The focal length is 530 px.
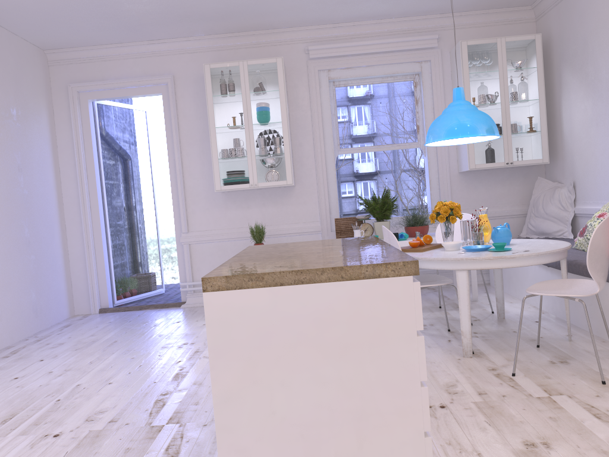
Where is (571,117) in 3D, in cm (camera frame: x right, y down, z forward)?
(258, -107, 510)

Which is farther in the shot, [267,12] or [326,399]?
[267,12]

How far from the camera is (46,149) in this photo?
18.4 feet

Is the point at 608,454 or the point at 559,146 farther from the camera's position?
the point at 559,146

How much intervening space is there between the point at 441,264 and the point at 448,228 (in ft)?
2.19

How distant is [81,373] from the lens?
11.9ft

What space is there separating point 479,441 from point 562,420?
42 centimetres

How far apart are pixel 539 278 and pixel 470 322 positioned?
1.45m

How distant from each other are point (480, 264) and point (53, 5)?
4130mm

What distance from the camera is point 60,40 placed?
216 inches

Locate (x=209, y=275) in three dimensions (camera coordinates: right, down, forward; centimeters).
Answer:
(-29, 14, 163)

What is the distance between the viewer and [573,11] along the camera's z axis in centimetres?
491

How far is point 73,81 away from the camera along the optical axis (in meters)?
5.82

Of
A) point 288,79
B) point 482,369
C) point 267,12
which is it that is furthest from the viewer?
point 288,79

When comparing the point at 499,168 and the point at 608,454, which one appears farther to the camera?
the point at 499,168

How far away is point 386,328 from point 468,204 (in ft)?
14.9

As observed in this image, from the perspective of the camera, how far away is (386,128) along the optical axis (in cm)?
593

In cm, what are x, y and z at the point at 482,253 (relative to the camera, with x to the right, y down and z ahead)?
(113, 16, 336)

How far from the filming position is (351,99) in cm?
592

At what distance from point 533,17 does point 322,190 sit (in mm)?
2927

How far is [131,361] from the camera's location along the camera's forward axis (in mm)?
3836

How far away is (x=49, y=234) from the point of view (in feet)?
18.2

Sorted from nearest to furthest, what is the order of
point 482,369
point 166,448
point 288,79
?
point 166,448, point 482,369, point 288,79
